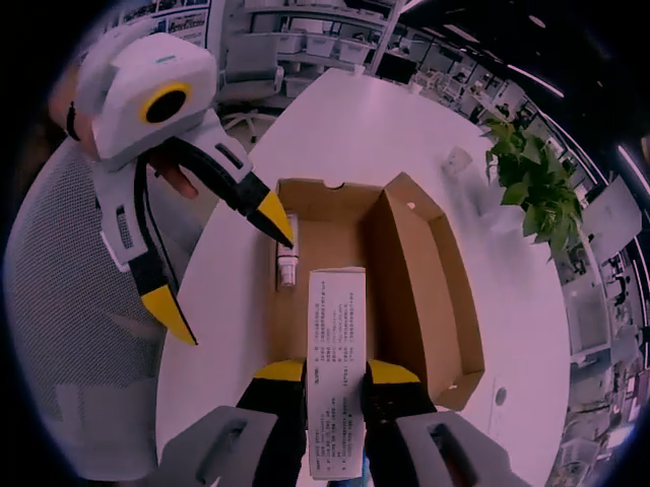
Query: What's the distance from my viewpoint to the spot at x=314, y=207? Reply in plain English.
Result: The distance between the lens and the spot at x=314, y=207 is 32.2 cm.
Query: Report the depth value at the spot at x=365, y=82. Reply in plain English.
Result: The depth of the spot at x=365, y=82 is 88.1 cm.
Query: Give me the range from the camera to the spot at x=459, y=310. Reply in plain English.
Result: The distance between the lens and the spot at x=459, y=310 is 31.8 cm.
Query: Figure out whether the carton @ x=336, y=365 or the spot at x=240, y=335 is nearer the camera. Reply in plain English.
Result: Between the spot at x=240, y=335 and the carton @ x=336, y=365, the one more in the foreground is the carton @ x=336, y=365.
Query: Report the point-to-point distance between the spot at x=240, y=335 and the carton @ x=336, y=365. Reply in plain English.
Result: In the real scene, the spot at x=240, y=335 and the carton @ x=336, y=365 are separated by 20.7 cm, point to point.
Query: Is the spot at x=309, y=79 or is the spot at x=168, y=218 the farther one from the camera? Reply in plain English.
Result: Comparing the spot at x=168, y=218 and the spot at x=309, y=79, the more distant object is the spot at x=309, y=79.
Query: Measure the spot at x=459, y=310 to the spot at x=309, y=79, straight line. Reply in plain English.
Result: distance from the spot at x=459, y=310 to the spot at x=309, y=79 is roughly 244.0 cm
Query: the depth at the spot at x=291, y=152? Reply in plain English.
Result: From where the picture was taken, the spot at x=291, y=152 is about 43.0 cm away.
